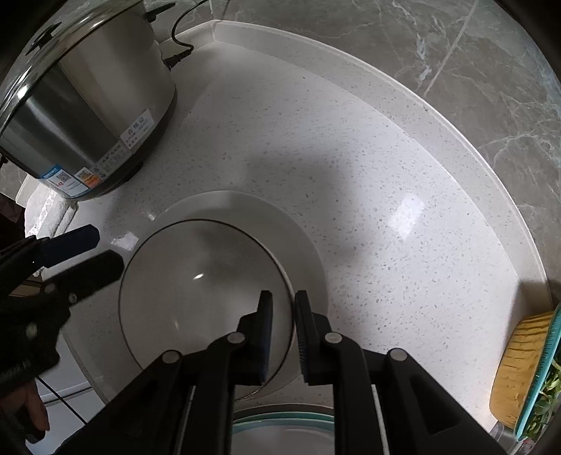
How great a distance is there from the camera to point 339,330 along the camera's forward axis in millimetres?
196

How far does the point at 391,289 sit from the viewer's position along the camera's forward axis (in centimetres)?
20.6

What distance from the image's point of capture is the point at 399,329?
0.20m

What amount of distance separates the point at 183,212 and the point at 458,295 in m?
0.33

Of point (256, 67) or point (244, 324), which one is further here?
point (256, 67)

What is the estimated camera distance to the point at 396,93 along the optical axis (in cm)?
21.8

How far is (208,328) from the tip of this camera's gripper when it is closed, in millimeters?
76

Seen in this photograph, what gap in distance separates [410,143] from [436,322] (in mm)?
249

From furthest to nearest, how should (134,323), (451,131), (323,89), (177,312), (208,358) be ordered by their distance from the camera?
(323,89) > (451,131) > (177,312) > (134,323) > (208,358)

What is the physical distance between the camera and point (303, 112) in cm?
25.8

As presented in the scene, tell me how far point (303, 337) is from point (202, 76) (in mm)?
410

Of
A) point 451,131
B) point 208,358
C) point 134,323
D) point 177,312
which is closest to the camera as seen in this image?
point 208,358

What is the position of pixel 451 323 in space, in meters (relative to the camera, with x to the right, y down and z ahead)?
(0.217, 0.106, 0.196)

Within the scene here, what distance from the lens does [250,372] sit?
2.51 inches

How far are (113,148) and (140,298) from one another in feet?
0.55

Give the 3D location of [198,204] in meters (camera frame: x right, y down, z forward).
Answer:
(-0.069, -0.030, 0.167)

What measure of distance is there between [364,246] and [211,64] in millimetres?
409

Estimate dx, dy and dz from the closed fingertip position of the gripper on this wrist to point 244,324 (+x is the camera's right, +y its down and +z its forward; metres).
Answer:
(-0.017, 0.000, -0.042)

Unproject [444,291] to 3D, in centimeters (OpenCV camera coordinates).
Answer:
(20.2, 6.4, 20.6)

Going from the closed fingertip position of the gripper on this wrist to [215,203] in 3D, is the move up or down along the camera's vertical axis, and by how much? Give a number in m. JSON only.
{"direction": "up", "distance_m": 0.066}

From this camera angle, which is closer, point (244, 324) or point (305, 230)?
point (244, 324)

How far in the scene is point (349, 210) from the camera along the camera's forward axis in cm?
22.5

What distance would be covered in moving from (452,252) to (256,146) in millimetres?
285

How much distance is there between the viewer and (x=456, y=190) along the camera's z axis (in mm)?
239

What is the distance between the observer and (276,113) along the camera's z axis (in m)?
0.26

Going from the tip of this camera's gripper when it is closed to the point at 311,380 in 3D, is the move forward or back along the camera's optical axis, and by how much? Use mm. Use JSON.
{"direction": "back", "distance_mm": 66}
